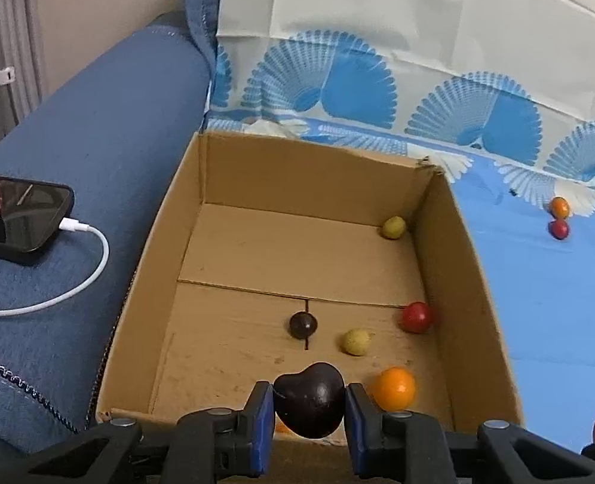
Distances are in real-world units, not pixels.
How far is pixel (x=322, y=43) away from pixel (x=177, y=5)?

about 375 millimetres

How far is pixel (x=537, y=356) away from pixel (x=313, y=103)?

about 530 millimetres

How far is pixel (x=11, y=155) away from pixel (x=324, y=244)?

about 355 millimetres

How much more depth does pixel (x=11, y=155) have than pixel (x=103, y=470)?

about 291 millimetres

Work out how far pixel (x=322, y=43) is from the camera's viewpoint.

about 681 millimetres

What depth does the camera see pixel (x=324, y=244) at?

about 512 millimetres

Could you check if pixel (x=177, y=5) is closer to the camera than 1500 millimetres?

yep

